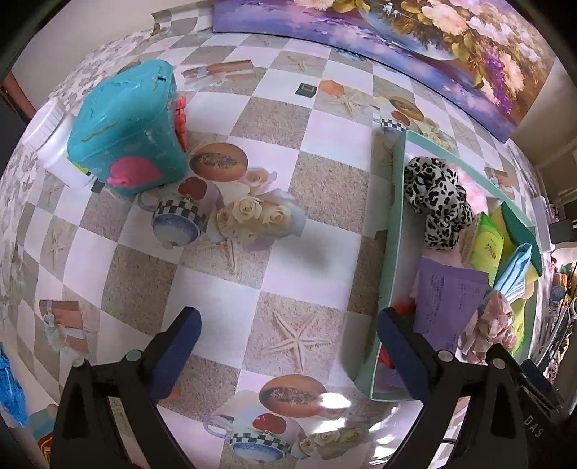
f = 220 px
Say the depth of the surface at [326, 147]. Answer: Depth: 18.6 cm.
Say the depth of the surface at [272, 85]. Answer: Depth: 19.9 cm.
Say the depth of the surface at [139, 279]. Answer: Depth: 14.7 cm.
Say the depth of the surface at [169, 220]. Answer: Depth: 16.0 cm.
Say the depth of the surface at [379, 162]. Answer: Depth: 18.8 cm.
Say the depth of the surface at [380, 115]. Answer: Depth: 20.4 cm.
